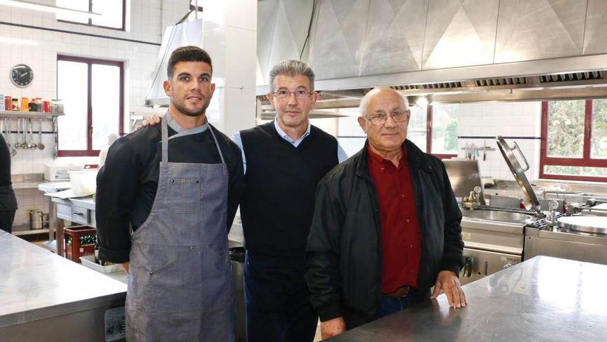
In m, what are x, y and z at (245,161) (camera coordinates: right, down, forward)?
(-0.25, -0.04, 2.16)

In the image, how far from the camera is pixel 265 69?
17.1ft

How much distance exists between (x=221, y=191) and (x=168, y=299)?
428 mm

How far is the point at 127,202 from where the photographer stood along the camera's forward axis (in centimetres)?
181

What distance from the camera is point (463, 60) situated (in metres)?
3.80

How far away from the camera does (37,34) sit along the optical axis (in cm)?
767

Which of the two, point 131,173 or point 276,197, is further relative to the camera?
point 276,197

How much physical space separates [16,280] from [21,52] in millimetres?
6857

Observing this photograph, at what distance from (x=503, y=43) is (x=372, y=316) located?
103 inches

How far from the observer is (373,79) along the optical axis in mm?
4305

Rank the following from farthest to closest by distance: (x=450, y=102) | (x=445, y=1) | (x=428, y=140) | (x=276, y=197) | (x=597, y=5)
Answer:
(x=428, y=140)
(x=450, y=102)
(x=445, y=1)
(x=597, y=5)
(x=276, y=197)

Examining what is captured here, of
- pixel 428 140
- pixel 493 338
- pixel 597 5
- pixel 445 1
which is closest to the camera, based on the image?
pixel 493 338

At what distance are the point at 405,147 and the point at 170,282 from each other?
3.27ft

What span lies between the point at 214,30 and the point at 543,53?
90.3 inches

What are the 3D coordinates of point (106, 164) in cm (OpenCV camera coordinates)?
(-70, -2, 179)

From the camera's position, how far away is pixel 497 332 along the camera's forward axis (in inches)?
54.7

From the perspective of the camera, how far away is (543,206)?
13.0 ft

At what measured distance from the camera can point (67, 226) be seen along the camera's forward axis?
5805mm

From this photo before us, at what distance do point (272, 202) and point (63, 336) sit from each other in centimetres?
91

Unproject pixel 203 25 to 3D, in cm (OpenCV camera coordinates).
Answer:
(-75, -110, 380)

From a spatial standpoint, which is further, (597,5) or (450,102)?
(450,102)

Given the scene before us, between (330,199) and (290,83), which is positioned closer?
(330,199)

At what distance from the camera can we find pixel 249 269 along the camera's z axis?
7.23ft
